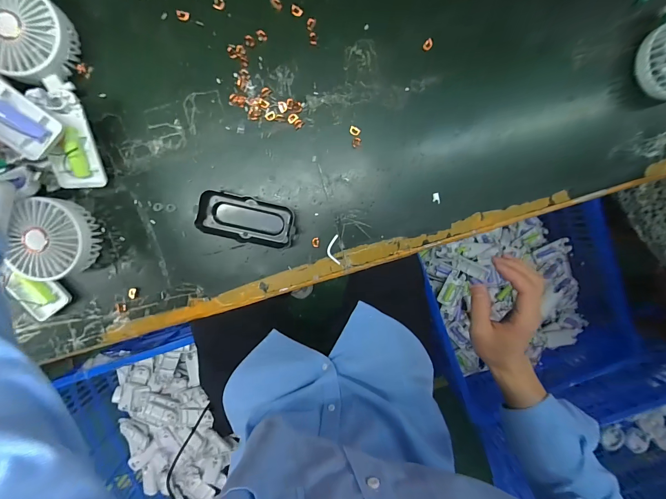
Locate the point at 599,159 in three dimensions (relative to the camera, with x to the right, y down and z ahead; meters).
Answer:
(0.354, -0.119, 0.405)

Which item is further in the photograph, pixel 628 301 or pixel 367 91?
pixel 628 301

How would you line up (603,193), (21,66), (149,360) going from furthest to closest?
(149,360)
(603,193)
(21,66)

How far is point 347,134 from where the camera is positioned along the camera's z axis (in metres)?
0.360

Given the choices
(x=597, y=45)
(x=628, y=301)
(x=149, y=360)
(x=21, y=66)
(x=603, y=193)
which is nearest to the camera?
(x=21, y=66)

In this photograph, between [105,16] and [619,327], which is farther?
[619,327]

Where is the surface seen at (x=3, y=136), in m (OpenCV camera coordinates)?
(-0.300, -0.103, 0.279)

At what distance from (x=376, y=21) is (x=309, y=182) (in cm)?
19.8

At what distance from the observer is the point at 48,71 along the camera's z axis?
30.7cm

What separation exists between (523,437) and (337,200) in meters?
0.367

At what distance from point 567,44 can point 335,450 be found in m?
0.532

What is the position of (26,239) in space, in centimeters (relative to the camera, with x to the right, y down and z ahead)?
(-31.5, -1.1, 31.4)

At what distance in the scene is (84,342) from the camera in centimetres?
37.7

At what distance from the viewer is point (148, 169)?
35.4 cm

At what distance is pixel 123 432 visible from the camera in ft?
2.797

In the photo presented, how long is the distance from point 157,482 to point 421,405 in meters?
0.850

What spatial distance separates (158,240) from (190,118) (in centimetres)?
14.7

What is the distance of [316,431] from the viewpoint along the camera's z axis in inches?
17.25

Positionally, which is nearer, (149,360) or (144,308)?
(144,308)

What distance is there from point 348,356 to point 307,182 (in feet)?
0.986

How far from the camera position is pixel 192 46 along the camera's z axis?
33.8 cm

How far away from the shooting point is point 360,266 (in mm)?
384

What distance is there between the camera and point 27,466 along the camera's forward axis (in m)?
0.156
